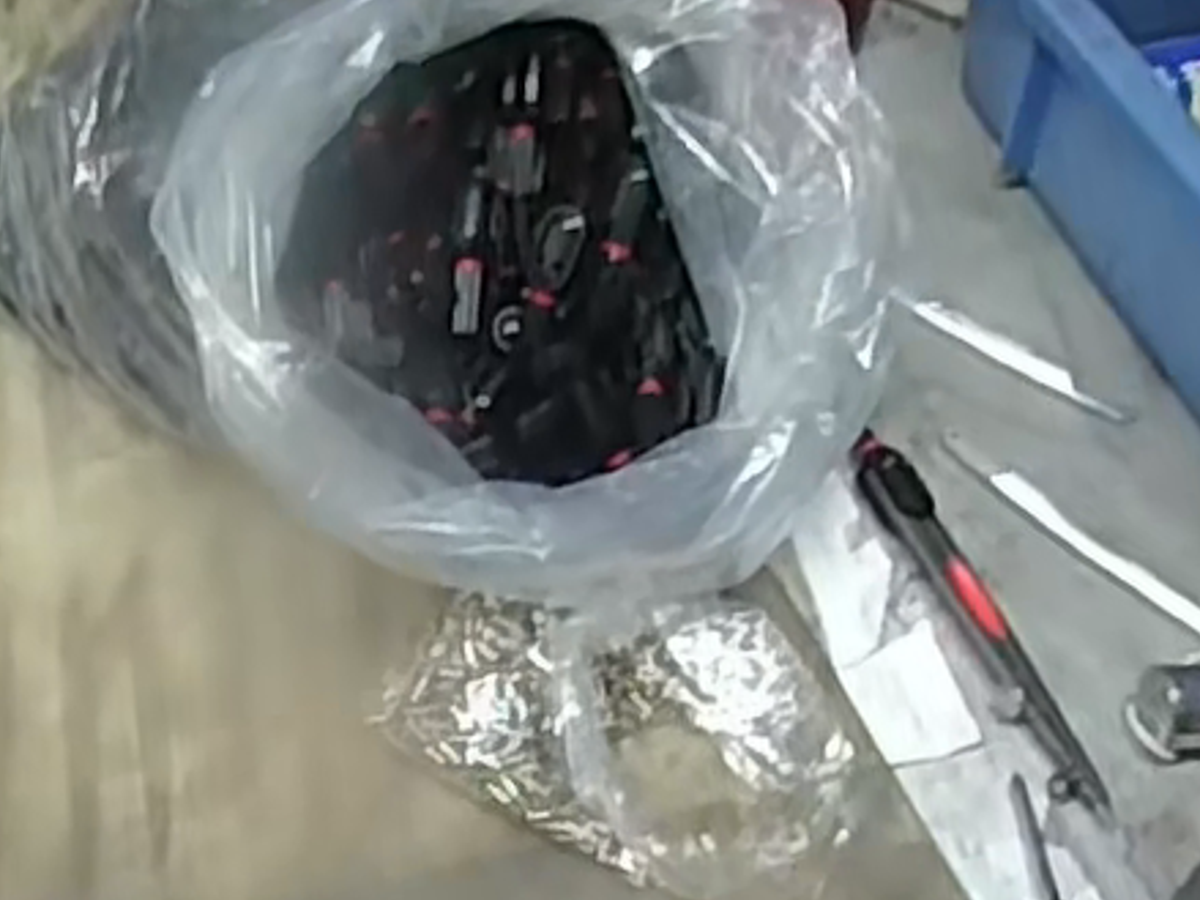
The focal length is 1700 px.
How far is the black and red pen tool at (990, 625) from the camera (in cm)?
43.4
